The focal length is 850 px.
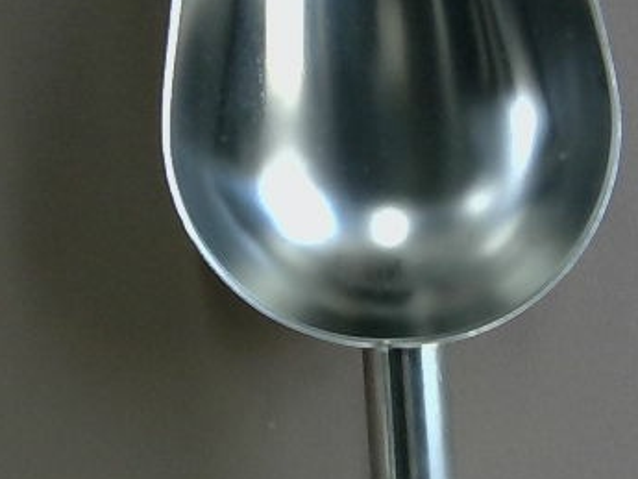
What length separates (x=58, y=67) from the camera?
218mm

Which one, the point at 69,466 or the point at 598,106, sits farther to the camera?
the point at 69,466

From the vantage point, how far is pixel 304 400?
228 millimetres

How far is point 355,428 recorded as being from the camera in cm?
22.9

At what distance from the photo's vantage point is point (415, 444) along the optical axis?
0.221 m

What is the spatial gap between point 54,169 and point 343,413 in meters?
0.099

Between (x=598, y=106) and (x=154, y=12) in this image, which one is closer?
(x=598, y=106)

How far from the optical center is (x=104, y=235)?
22.4 cm

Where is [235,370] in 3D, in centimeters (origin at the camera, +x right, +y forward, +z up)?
(-2.2, 22.8, -3.5)

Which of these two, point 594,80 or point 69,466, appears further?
point 69,466

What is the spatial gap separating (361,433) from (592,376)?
0.063 metres

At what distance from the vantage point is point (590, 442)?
227 millimetres

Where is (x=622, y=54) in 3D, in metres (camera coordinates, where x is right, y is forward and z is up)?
(0.076, 0.214, 0.047)

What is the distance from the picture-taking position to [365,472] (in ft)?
0.756

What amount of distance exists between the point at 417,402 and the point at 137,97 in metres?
0.106

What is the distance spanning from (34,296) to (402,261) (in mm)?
99

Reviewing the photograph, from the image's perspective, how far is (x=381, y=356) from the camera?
221mm

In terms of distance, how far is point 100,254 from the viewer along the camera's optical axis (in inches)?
8.84

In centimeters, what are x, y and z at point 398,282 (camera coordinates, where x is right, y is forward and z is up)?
(1.8, 19.7, -1.0)

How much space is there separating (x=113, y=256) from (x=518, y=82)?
0.111 meters

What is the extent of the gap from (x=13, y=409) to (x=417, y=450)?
10.8 cm
